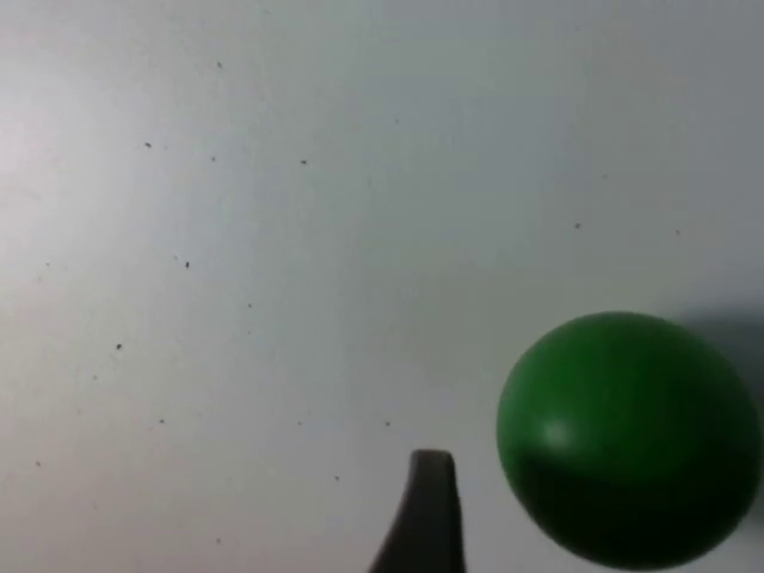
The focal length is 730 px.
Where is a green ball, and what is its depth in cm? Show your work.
Location: (627, 436)
Edges: (531, 515), (730, 365)
Apparent size = sqrt((730 - 531)^2 + (515 - 365)^2) = 249 px
True size ≈ 4.1 cm
Distance from the camera = focal length * true size / apparent size = 730 * 4.1 / 249 = 12.0 cm
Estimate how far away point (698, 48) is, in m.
0.139
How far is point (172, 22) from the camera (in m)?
0.177
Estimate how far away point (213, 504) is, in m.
0.193
